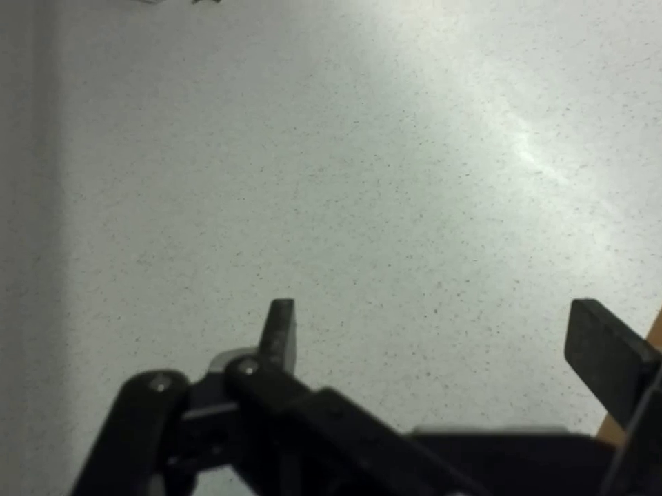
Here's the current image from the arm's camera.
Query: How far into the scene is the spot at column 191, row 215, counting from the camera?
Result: 425 millimetres.
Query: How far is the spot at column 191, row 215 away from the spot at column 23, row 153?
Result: 226 millimetres.
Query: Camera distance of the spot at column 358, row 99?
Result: 428 millimetres.
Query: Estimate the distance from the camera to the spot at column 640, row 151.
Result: 338 millimetres.
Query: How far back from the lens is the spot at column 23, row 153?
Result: 515 millimetres.
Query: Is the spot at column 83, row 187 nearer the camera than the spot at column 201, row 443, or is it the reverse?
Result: The spot at column 201, row 443.
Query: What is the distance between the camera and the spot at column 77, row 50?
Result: 583 millimetres.
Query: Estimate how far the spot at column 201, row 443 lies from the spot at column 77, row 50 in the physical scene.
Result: 603 millimetres.
